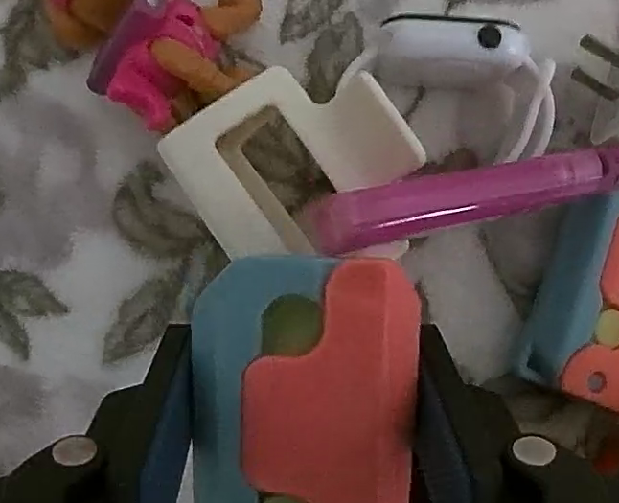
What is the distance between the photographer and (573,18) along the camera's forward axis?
166 millimetres

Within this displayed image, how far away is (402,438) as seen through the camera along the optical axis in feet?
0.33

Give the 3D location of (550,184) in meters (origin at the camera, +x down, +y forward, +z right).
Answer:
(-0.014, 0.122, 0.053)

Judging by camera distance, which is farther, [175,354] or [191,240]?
[191,240]

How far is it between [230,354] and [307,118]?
53mm

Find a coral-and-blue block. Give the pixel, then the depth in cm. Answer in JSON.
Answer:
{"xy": [309, 424], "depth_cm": 9.9}

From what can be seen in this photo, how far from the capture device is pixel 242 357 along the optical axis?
0.10m

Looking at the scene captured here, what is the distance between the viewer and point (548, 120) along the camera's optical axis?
13.7 centimetres

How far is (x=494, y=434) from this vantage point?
0.09 m

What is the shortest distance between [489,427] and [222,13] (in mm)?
116

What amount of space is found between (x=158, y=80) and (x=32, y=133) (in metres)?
0.05

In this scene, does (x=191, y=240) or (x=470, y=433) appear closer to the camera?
(x=470, y=433)

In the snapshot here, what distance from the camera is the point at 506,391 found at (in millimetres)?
150

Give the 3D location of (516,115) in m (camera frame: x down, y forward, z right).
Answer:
(-0.034, 0.142, 0.054)

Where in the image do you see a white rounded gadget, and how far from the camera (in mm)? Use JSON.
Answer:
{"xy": [452, 41], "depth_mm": 128}

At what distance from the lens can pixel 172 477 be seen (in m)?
0.09

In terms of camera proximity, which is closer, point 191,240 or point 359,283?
point 359,283

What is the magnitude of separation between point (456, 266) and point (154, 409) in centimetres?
9.2

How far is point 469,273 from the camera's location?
153 mm

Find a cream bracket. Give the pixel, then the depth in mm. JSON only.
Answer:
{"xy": [270, 147], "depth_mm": 152}
